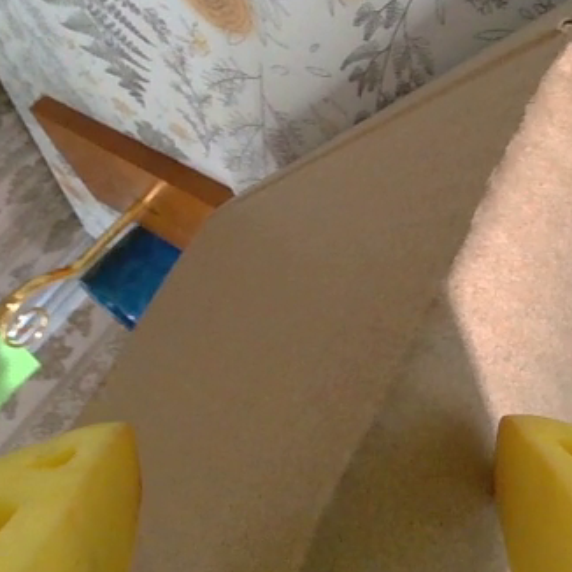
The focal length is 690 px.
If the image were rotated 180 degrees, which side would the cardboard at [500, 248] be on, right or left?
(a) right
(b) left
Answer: b
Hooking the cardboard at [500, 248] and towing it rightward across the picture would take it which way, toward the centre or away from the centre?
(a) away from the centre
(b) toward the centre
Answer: a
